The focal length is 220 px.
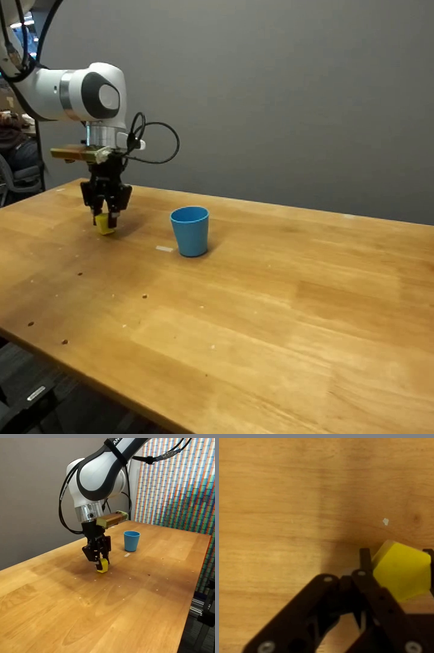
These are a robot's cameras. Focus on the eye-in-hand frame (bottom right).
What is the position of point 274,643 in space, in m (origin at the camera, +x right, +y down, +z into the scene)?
(-0.018, 0.034, 0.080)

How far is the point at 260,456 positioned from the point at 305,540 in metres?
0.08

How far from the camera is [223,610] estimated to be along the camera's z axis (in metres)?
0.22

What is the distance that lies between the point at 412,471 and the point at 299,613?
0.496 ft

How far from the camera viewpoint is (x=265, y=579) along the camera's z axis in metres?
0.21

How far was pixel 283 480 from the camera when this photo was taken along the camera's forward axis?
0.20 m

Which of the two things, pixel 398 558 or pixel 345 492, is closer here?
pixel 398 558

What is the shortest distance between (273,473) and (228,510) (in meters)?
0.05

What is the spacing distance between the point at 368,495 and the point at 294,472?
6.6cm

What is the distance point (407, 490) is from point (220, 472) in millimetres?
164

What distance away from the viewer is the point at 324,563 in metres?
0.20

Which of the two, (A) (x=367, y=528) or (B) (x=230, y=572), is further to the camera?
(B) (x=230, y=572)

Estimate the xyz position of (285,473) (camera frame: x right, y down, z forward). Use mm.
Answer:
(-34, -63, 197)

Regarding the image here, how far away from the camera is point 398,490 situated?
0.18 metres

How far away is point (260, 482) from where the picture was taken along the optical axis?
0.20 meters

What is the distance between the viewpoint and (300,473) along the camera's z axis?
19.5 centimetres

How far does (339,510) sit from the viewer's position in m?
0.19

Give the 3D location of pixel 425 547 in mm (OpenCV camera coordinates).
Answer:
(87, 1, 182)

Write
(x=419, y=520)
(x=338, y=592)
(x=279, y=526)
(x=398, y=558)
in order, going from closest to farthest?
(x=338, y=592) < (x=398, y=558) < (x=419, y=520) < (x=279, y=526)

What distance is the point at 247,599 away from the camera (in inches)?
8.64

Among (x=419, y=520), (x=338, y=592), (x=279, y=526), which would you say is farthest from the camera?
(x=279, y=526)

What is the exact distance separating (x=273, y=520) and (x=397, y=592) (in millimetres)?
127
